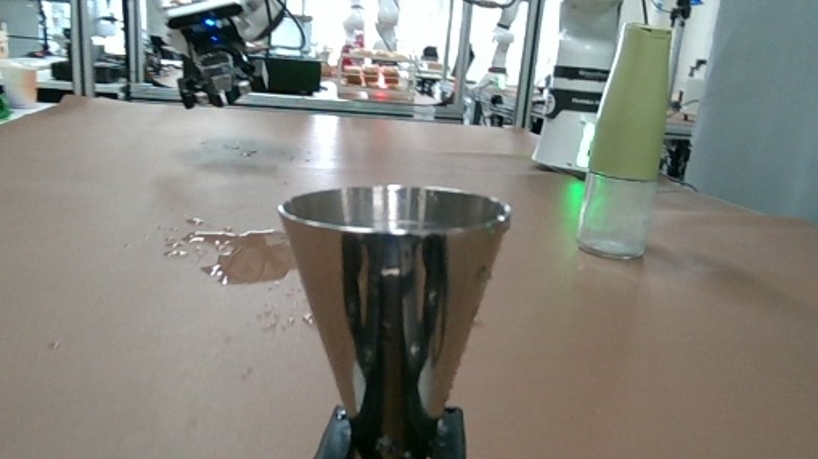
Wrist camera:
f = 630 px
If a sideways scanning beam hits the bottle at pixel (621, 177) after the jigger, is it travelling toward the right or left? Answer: right
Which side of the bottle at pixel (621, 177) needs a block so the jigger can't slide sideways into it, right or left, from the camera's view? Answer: left
